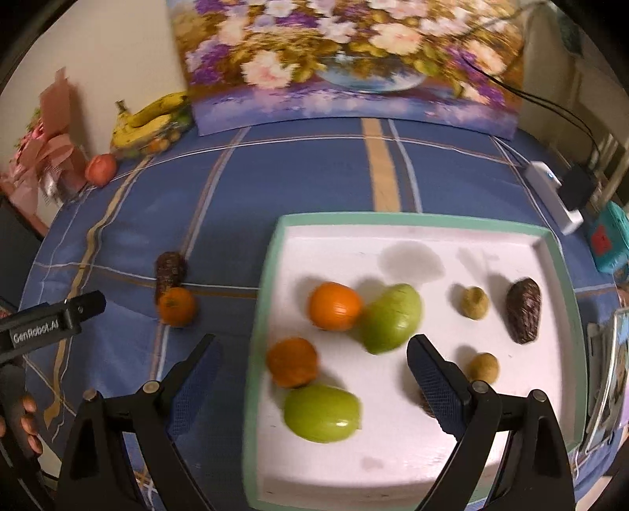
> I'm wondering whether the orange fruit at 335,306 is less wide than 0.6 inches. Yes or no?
no
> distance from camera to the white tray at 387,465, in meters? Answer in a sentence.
The camera sees the white tray at 387,465 at a depth of 0.122 meters.
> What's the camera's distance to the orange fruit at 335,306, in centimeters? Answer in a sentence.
The depth of the orange fruit at 335,306 is 15.3 centimeters.
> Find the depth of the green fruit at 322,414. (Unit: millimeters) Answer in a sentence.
The camera is separated from the green fruit at 322,414 by 120 millimeters.
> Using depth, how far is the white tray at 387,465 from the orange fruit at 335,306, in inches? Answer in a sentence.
Going straight from the white tray at 387,465 to the orange fruit at 335,306 covers 4.9 inches.
